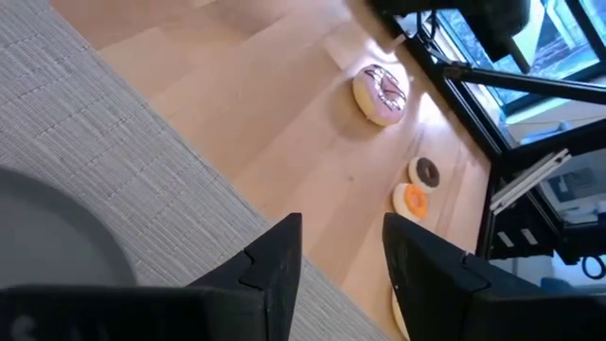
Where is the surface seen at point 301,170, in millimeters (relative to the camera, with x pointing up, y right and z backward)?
(4, -4, -306)

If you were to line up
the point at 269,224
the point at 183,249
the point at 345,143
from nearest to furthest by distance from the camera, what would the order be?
the point at 183,249 → the point at 269,224 → the point at 345,143

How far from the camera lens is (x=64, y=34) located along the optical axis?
0.22 meters

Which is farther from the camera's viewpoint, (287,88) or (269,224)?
(287,88)

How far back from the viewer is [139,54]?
24.5 centimetres

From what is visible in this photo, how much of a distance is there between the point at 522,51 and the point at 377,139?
1.850 ft

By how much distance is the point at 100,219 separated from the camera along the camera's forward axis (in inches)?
7.62

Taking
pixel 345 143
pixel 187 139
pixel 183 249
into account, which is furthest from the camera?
pixel 345 143

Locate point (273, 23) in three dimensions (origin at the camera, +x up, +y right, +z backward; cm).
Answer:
(17.2, -3.7, -34.9)

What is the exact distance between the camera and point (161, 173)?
226mm

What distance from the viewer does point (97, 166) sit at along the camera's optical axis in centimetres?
20.3

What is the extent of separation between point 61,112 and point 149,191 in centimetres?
7.5

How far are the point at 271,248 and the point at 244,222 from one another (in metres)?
0.18

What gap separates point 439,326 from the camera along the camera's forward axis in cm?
6.6

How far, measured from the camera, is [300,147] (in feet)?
1.03

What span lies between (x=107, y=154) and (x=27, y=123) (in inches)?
1.79

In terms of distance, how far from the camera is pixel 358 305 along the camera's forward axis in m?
0.29

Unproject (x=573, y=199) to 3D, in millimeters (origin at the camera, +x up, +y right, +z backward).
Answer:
(-170, 1781, -2017)

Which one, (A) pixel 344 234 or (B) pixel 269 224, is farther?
(A) pixel 344 234

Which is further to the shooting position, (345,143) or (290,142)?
(345,143)

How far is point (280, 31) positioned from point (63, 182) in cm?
26.5

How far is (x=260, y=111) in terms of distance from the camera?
0.30 metres

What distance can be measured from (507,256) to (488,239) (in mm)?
273
